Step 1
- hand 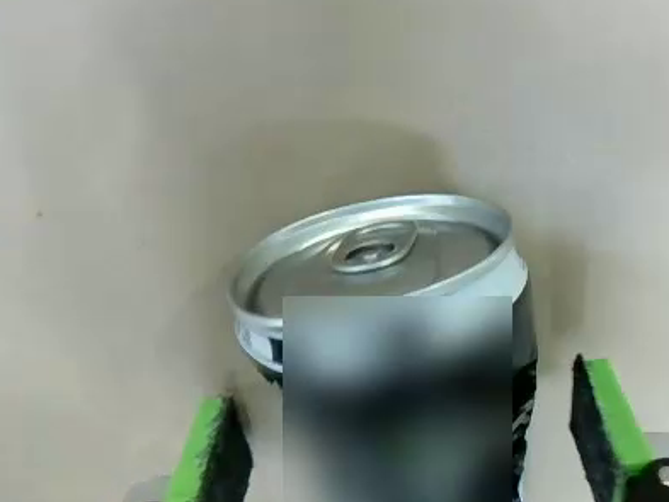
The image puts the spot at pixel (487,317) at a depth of 0.10 m.
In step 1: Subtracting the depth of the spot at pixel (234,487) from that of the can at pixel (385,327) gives -0.04 m.
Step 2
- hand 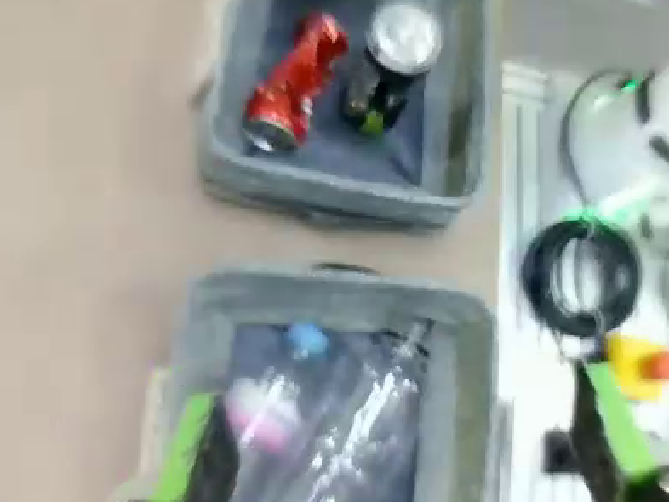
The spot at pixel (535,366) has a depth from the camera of 0.69 m.
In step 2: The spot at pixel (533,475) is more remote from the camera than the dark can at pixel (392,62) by 0.22 m.
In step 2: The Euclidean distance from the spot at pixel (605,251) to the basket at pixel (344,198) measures 0.42 m.
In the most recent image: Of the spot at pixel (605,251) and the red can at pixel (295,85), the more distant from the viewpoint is the spot at pixel (605,251).
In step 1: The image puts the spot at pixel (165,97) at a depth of 0.13 m.
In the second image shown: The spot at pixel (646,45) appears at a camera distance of 1.75 m.
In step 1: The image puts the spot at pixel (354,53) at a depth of 0.12 m.
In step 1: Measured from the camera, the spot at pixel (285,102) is 0.13 m away.
